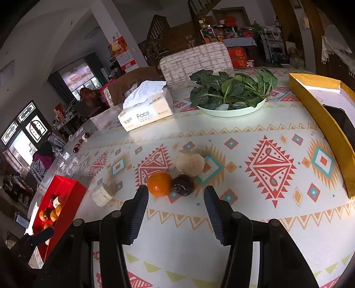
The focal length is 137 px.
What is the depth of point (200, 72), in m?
0.313
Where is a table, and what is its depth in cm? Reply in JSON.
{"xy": [270, 213], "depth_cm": 11.0}
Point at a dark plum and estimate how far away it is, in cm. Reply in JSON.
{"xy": [183, 185], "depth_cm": 15.7}
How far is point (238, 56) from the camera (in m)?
1.442
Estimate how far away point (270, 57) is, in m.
2.138
